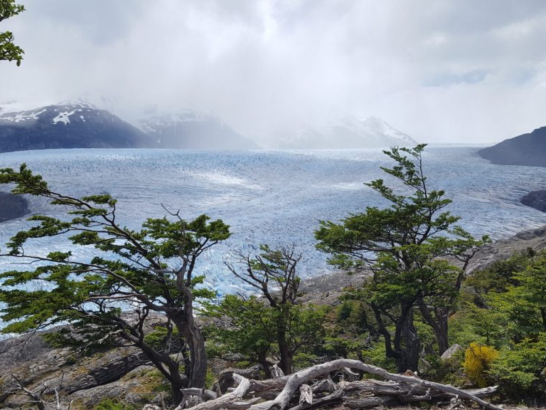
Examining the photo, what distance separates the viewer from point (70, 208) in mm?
42656

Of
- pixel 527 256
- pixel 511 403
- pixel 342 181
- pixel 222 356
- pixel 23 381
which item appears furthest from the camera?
pixel 342 181

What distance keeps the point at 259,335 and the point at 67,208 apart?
37.6 meters

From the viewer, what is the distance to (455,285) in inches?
507

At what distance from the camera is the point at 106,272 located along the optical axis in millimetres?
8388

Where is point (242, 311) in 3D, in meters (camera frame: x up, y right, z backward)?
(-3.65, -1.05, -13.03)

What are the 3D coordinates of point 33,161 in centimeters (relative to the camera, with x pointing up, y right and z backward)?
(609, -3373, -5485)

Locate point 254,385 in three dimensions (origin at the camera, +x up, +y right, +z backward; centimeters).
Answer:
(-256, -26, -538)

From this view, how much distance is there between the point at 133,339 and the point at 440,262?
30.5 feet

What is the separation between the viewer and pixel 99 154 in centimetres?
6266

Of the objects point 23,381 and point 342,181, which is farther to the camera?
point 342,181

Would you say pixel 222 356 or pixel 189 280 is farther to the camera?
pixel 222 356

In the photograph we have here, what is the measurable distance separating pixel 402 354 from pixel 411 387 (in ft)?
22.5

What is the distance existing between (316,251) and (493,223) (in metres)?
21.1

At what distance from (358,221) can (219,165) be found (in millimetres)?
48013

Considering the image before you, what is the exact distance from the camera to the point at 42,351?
2396cm

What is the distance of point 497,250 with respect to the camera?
100 ft

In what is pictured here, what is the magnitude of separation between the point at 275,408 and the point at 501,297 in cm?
767

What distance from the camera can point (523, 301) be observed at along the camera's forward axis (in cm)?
826

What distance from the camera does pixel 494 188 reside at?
51.0m

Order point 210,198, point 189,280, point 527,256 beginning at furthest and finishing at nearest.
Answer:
point 210,198 > point 527,256 > point 189,280

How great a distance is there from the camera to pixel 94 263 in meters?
10.7

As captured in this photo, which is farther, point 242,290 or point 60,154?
point 60,154
